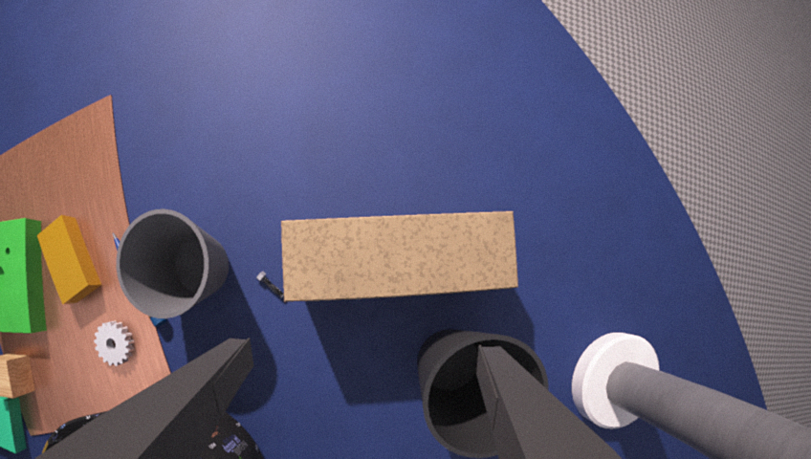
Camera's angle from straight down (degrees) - 8 degrees
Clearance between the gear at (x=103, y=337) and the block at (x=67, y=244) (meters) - 0.03 m
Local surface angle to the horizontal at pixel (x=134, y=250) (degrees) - 82 degrees
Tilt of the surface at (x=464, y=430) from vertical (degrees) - 6 degrees
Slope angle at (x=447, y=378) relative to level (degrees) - 0 degrees
